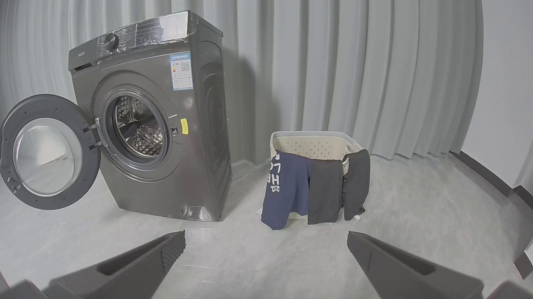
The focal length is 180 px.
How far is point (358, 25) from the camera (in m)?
0.830
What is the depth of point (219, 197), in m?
0.774
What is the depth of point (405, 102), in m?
1.017
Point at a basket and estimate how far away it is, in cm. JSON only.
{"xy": [312, 144], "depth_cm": 87.9}
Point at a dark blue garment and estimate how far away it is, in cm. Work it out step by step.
Location: (287, 186)
Edge pixels: (266, 188), (308, 195)
Span in the image = sqrt((308 - 266)^2 + (195 - 188)^2) = 43 px
Physical span: about 16.3 cm
Distance = focal length * physical span / span in the image = 180 * 16.3 / 43 = 68.2 cm
